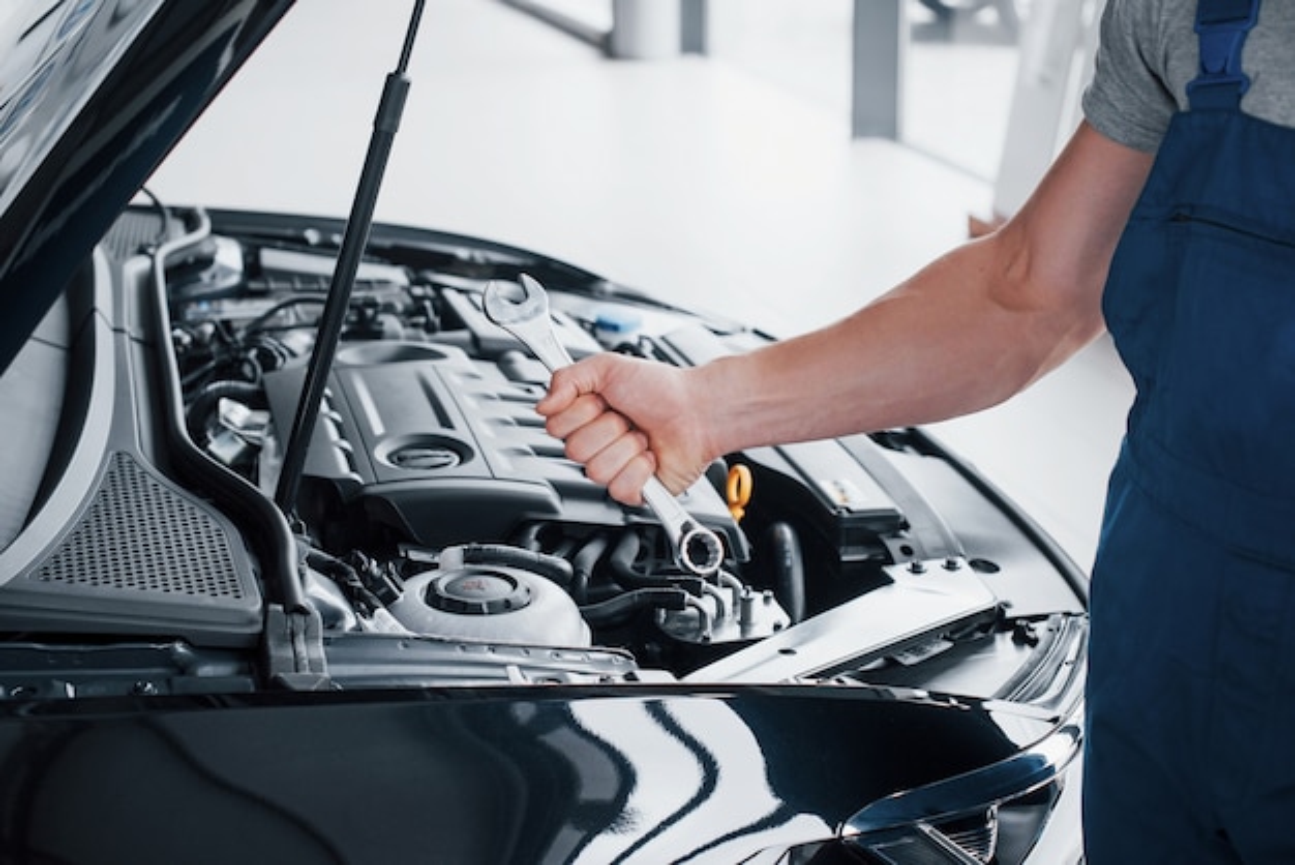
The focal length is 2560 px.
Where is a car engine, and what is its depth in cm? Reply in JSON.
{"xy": [489, 462], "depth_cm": 209.5}
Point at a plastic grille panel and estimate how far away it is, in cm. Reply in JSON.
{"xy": [145, 543], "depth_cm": 174.6}
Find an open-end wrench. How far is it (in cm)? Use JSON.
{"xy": [557, 356], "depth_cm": 190.6}
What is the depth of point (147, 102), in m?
1.512
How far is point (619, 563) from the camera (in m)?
2.046
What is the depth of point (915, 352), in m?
1.834
